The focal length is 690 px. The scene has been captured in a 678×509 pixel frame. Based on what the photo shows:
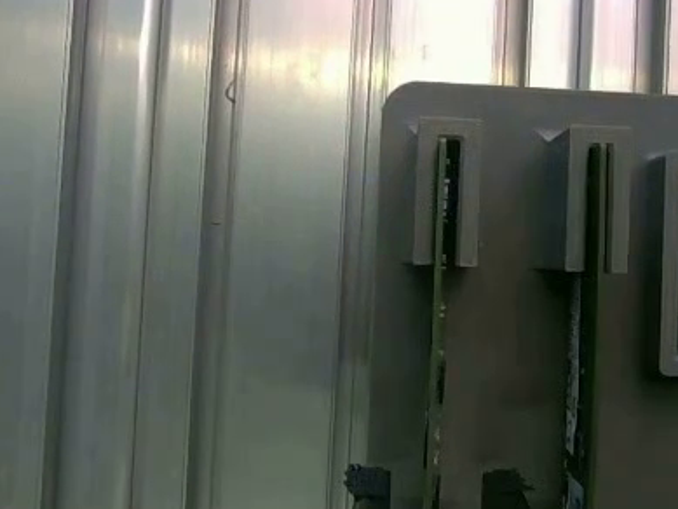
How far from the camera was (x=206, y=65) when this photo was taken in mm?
194

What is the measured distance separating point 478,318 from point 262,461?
0.071 meters

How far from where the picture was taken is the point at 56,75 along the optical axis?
7.74 inches

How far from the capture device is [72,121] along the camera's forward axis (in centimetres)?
19.7

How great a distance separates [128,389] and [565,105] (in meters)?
0.143

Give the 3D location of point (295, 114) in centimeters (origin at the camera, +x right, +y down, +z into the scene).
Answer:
(-1.2, -3.9, 19.3)

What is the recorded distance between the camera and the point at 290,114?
0.632 ft

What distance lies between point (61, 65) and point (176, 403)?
0.325 ft

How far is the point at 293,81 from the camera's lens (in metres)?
0.193

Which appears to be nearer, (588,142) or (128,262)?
(588,142)

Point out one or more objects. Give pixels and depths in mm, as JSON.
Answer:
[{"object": "grey holder", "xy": [509, 386], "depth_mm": 180}, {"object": "ram", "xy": [440, 314], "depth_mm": 163}]

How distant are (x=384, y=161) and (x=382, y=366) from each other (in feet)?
0.183

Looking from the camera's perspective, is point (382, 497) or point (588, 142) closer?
point (382, 497)

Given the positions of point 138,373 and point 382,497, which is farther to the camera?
point 138,373

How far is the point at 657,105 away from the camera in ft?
0.590

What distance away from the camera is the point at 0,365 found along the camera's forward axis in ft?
0.647

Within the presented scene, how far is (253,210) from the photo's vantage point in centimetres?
19.3

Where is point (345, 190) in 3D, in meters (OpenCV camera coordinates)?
(0.002, -0.018, 0.192)
